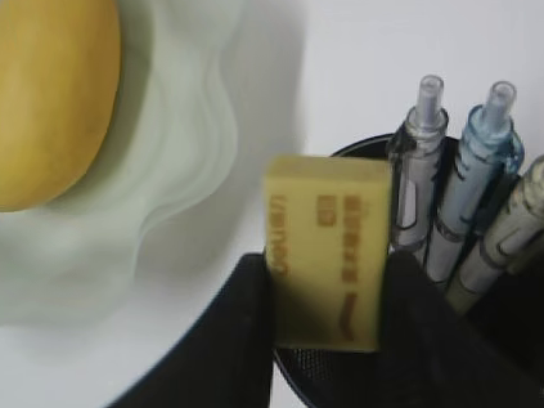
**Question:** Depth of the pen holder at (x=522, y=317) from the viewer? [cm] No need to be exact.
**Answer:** It's about 19 centimeters away.

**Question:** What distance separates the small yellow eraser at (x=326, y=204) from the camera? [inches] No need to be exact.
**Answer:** Around 4 inches.

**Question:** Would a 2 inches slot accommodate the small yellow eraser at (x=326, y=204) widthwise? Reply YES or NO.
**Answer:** YES

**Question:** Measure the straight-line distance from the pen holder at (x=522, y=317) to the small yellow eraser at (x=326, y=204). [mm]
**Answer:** It's about 106 millimeters.

